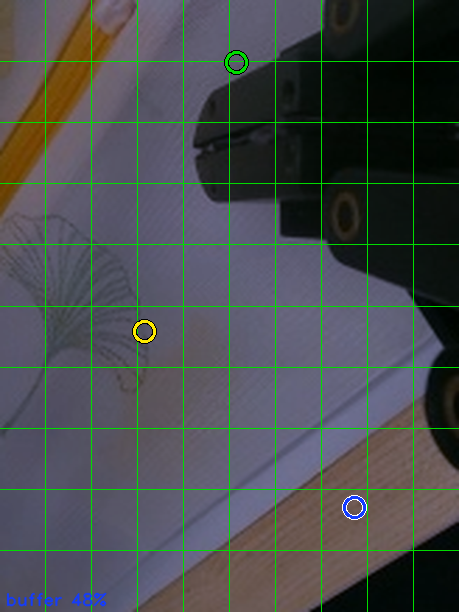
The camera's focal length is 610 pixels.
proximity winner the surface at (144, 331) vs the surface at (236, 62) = surface at (236, 62)
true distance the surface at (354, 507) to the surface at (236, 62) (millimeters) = 119
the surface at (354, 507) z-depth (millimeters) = 172
